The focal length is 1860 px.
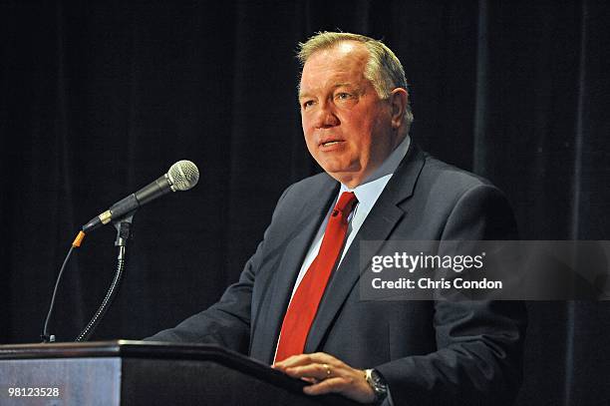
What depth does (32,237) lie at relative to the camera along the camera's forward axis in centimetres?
784

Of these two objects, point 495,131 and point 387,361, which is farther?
point 495,131

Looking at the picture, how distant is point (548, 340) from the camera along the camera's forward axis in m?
6.40

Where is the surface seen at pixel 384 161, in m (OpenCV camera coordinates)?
(0.22, -0.12, 5.16)

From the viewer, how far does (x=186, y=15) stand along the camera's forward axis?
7746 millimetres

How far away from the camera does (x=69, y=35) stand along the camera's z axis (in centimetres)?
797

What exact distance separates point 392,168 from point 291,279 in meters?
0.44

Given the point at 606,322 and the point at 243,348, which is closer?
the point at 243,348

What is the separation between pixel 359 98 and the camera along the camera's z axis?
5.07 metres

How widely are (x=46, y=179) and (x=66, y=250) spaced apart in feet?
1.14

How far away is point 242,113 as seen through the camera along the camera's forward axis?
7.49 m

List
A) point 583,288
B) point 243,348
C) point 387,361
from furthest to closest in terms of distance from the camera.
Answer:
1. point 583,288
2. point 243,348
3. point 387,361

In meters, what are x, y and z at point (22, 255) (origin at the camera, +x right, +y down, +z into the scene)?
(-1.19, 0.22, 7.83)

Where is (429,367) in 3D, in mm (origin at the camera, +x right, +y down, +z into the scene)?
(260, 344, 3898)

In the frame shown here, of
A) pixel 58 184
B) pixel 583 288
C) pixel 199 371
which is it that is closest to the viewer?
pixel 199 371

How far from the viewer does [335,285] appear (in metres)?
4.60

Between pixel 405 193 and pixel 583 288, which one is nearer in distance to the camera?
pixel 405 193

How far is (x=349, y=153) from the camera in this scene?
508cm

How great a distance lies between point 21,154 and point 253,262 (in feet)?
8.65

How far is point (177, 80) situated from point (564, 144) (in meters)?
1.90

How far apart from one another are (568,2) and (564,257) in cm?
92

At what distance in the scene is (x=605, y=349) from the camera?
20.4 ft

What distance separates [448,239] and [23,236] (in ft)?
12.1
